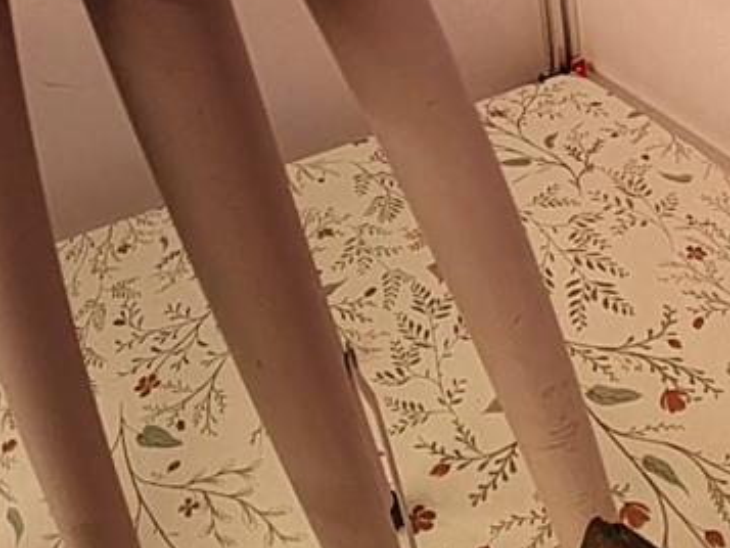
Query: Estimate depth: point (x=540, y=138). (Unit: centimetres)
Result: 58.5
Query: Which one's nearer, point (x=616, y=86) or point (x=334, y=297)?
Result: point (x=334, y=297)
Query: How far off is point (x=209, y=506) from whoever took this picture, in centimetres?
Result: 35.7
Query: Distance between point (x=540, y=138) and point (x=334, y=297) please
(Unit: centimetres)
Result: 24.4
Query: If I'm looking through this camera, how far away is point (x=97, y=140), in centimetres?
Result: 62.7
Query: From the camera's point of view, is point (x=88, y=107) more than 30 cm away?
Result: yes
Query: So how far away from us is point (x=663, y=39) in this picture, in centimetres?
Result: 56.1
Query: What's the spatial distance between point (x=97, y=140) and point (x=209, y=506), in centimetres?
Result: 41.1
